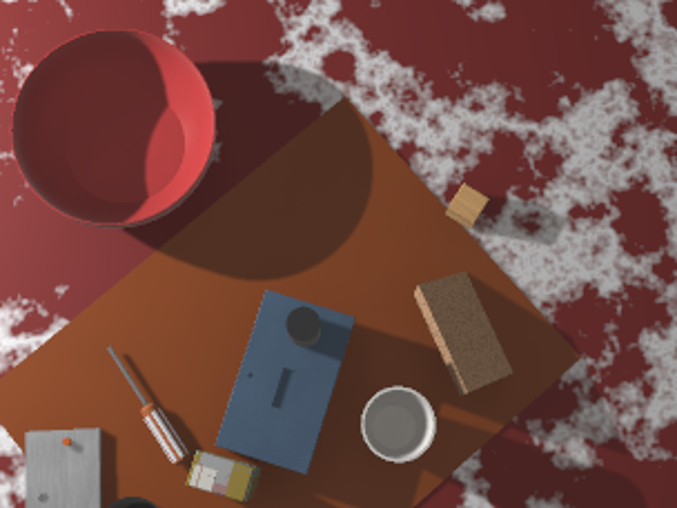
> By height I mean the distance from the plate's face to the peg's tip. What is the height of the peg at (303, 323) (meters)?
0.06 m
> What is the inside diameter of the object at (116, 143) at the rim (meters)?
0.21 m
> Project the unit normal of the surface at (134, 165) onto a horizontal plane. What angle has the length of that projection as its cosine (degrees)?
90°
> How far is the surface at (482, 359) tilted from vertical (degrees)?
45°
